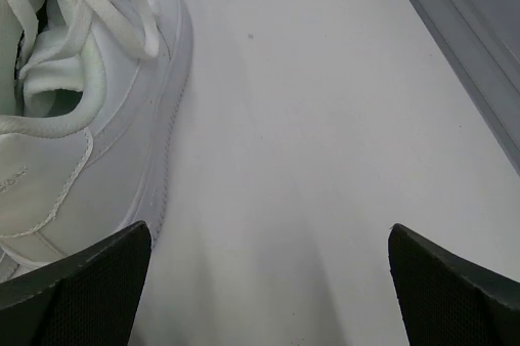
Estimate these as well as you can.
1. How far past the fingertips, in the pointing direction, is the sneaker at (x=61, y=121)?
0.033m
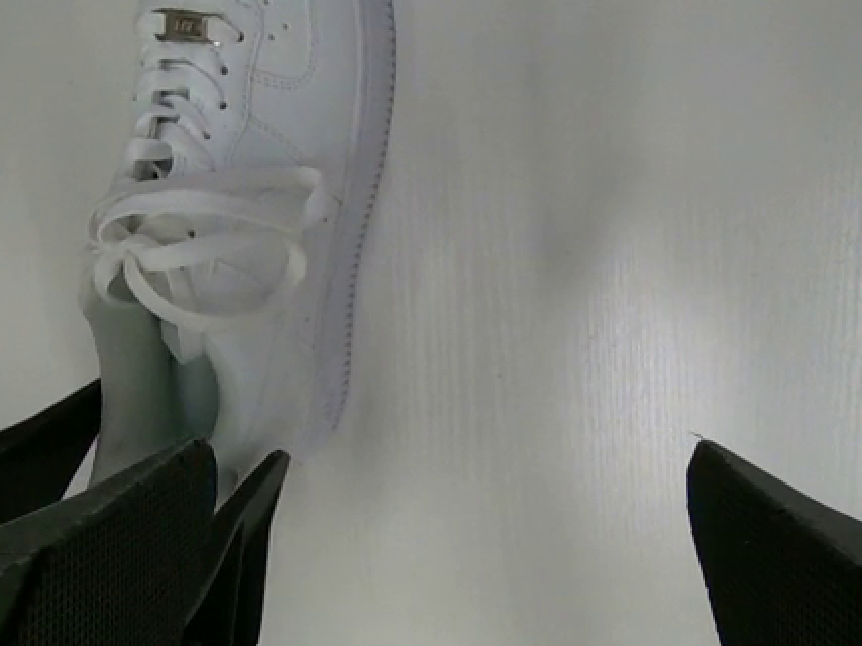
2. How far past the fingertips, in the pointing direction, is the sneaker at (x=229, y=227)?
0.136m
